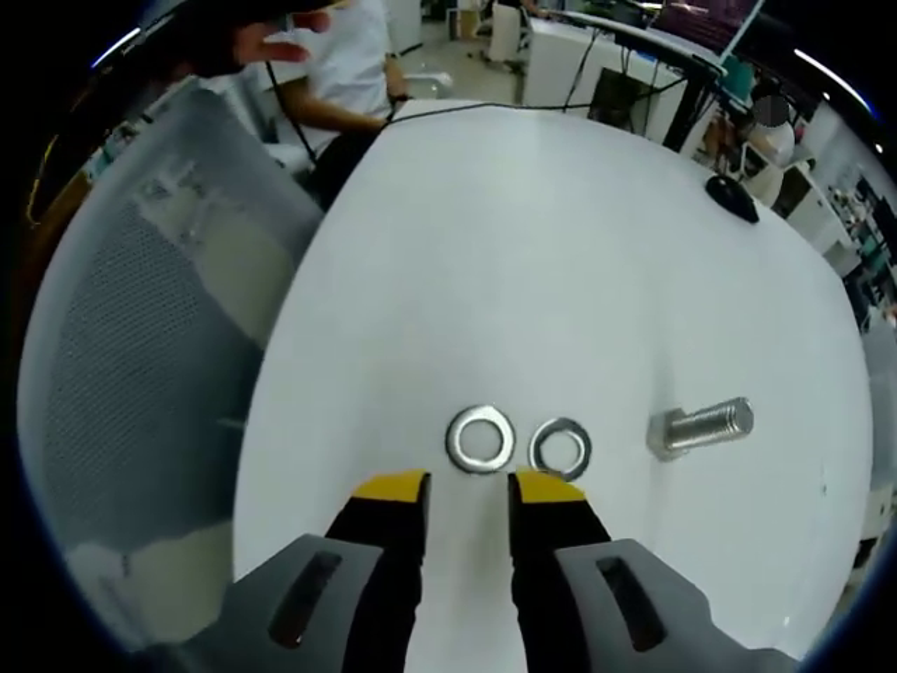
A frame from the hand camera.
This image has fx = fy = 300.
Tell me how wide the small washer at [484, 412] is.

roughly 34 millimeters

